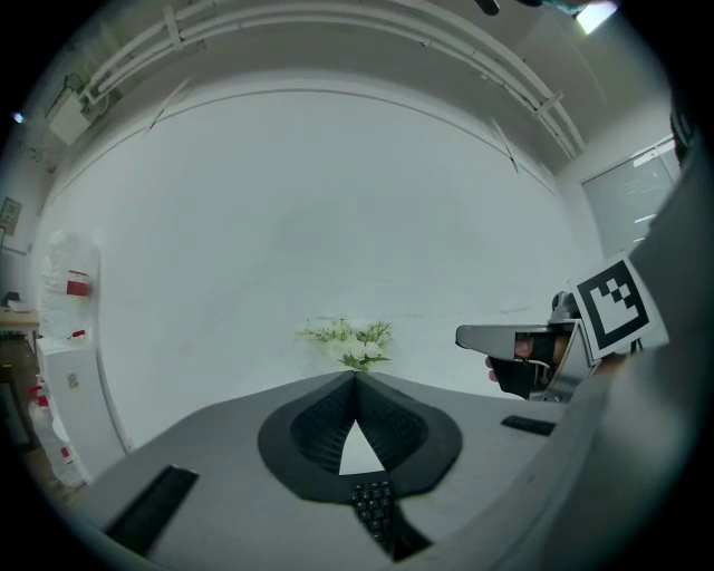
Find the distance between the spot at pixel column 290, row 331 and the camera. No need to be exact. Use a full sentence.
The depth of the spot at pixel column 290, row 331 is 47 cm.
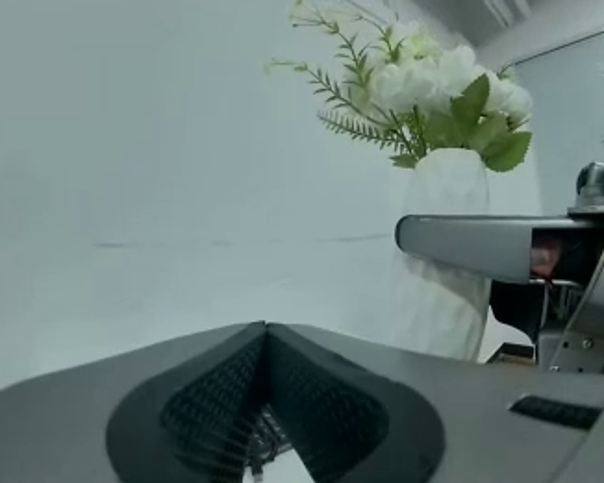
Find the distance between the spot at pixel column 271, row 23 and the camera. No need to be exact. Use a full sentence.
The depth of the spot at pixel column 271, row 23 is 87 cm.
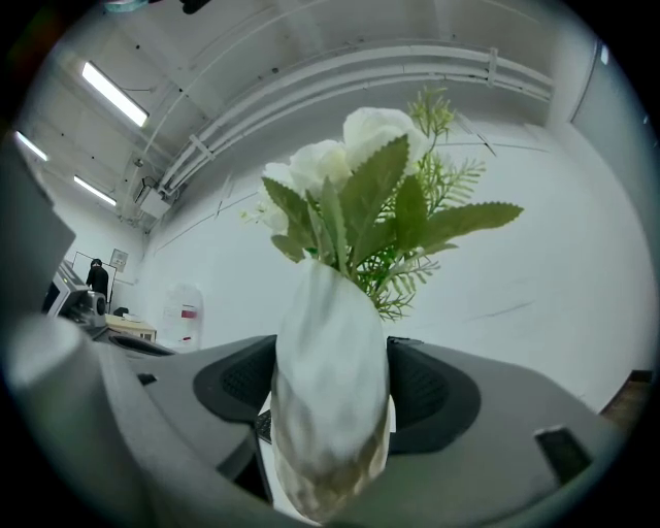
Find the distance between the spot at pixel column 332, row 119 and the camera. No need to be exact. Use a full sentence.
The depth of the spot at pixel column 332, row 119 is 146 cm.
